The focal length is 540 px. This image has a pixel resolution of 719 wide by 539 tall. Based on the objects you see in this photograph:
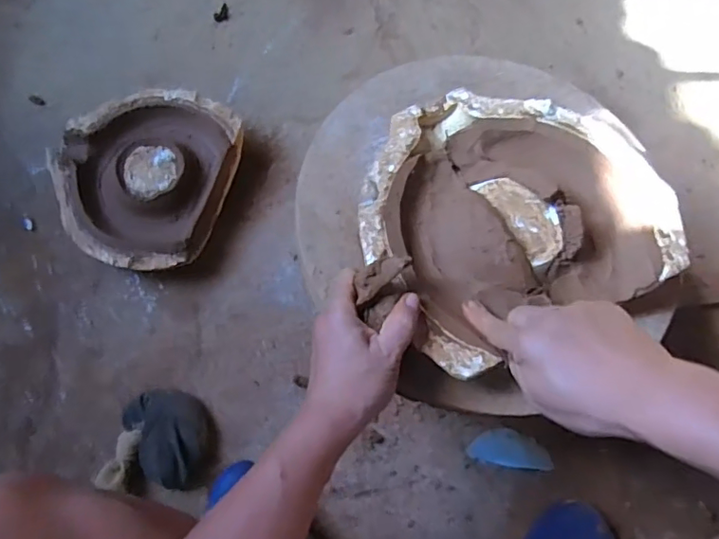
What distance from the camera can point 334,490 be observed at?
73.5 centimetres

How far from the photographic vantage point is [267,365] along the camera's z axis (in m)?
0.78

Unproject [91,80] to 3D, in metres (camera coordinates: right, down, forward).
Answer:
(-0.483, -0.340, 0.902)

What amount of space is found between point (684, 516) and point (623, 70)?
757mm

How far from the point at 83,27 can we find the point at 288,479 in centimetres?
94.2

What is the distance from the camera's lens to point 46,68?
2.939ft

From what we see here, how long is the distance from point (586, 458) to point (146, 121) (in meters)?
0.83

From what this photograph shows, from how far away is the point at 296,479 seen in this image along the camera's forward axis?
0.38 m

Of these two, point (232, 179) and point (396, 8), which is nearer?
point (232, 179)

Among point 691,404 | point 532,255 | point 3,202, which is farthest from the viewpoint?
point 3,202

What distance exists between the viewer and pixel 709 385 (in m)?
0.37

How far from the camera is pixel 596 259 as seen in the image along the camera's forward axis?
0.55 m

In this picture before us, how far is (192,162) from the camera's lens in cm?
81.6

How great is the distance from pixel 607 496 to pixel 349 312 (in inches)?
21.91

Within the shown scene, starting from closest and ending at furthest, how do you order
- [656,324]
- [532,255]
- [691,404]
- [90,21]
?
[691,404] < [532,255] < [656,324] < [90,21]

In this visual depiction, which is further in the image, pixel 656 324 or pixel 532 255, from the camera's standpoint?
pixel 656 324

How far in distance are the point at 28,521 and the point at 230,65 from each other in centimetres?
80.6

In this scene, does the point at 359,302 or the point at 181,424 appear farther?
the point at 181,424

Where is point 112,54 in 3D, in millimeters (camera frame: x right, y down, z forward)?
(-458, -399, 926)

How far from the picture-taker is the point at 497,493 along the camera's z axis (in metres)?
0.76

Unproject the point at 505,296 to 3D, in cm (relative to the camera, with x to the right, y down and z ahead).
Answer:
(13.3, 2.4, 51.9)

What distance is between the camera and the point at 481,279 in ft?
1.68

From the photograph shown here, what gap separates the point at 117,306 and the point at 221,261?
0.550 ft
